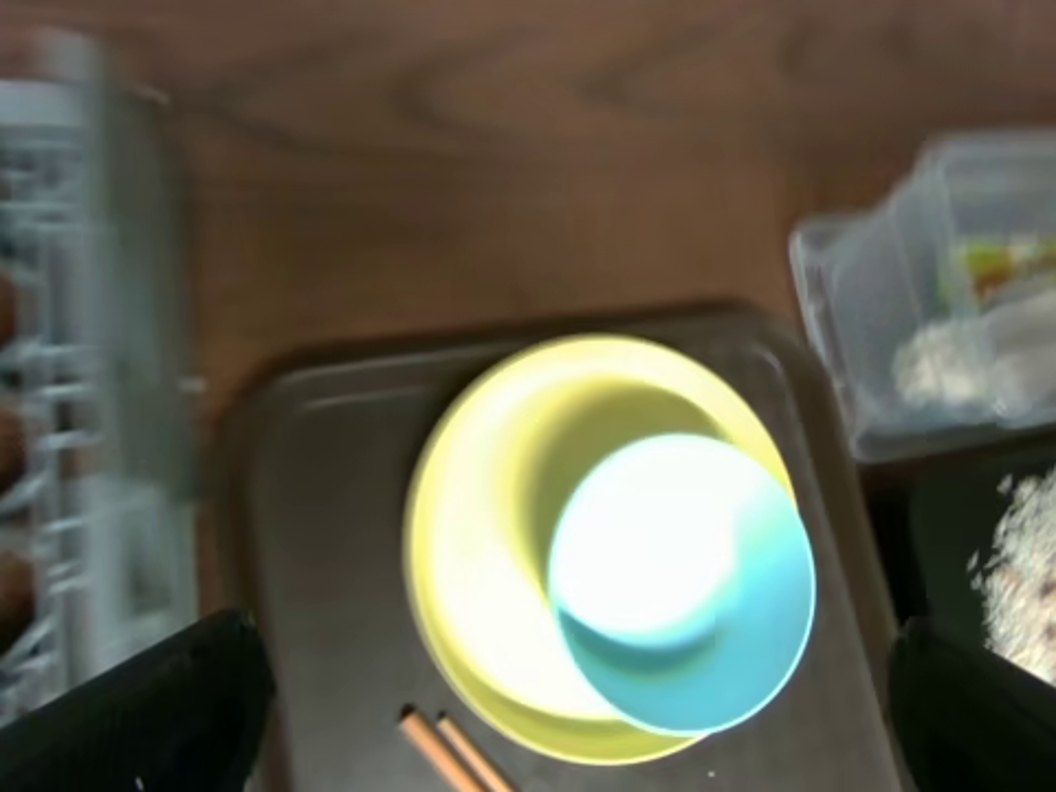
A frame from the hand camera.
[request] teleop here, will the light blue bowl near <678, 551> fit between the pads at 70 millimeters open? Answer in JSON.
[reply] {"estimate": false}
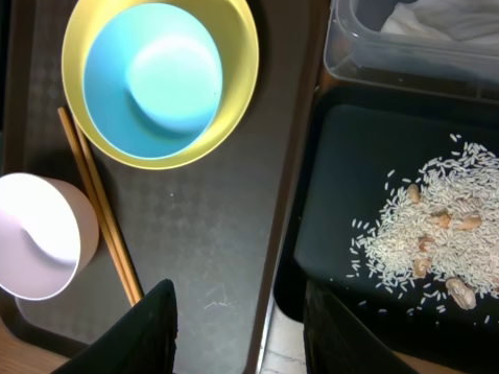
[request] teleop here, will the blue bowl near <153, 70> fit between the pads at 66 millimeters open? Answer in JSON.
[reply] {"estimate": false}
